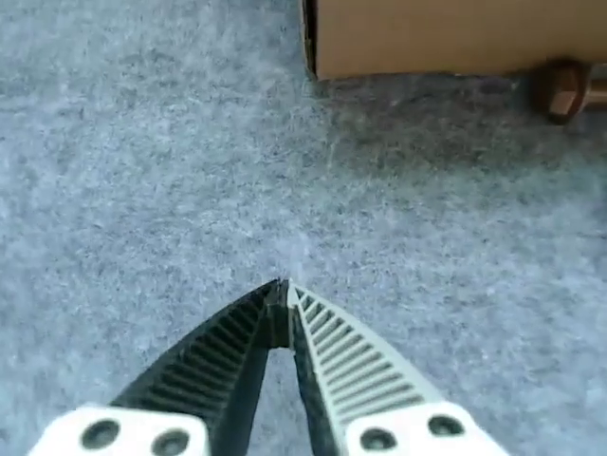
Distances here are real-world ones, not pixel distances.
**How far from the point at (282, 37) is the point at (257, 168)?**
Approx. 4.9 centimeters

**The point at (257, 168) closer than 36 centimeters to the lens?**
Yep

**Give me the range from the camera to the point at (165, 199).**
Approx. 14.6 centimeters

